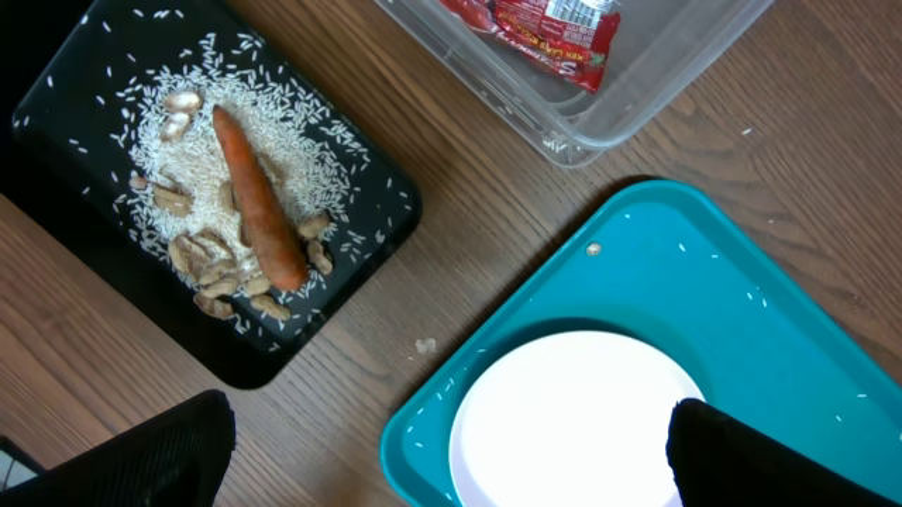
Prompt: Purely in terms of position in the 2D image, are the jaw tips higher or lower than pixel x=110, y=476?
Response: Higher.

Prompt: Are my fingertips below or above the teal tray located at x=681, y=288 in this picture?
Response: Below.

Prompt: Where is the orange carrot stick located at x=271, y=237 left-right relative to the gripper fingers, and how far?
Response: Left 11.9 centimetres.

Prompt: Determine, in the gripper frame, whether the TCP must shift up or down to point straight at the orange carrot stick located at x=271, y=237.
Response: Down.

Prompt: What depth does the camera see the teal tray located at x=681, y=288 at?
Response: ~31.8 centimetres.

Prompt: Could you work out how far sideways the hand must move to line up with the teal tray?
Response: Right 15.9 centimetres.

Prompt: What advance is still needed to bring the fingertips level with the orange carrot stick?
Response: ~20.3 centimetres.

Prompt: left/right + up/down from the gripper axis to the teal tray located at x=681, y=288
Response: Right 15.9 centimetres, down 8.8 centimetres.

